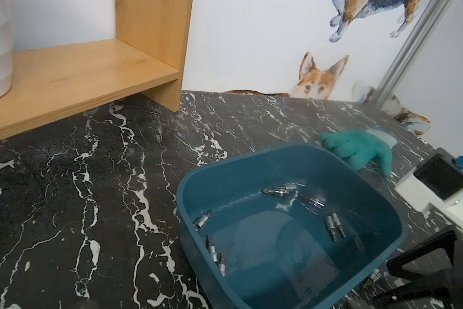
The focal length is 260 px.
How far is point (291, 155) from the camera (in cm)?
35.9
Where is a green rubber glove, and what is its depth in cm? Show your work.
Location: (356, 146)
Edges: (322, 143), (392, 157)
Size in pixels = √((392 − 322)² + (157 − 143)²) = 71 px
Real size ≈ 13.6 cm
Depth = focal length × real size / size in pixels = 260 × 13.6 / 71 = 49.8 cm
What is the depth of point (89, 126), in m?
0.385
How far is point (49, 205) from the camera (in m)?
0.276
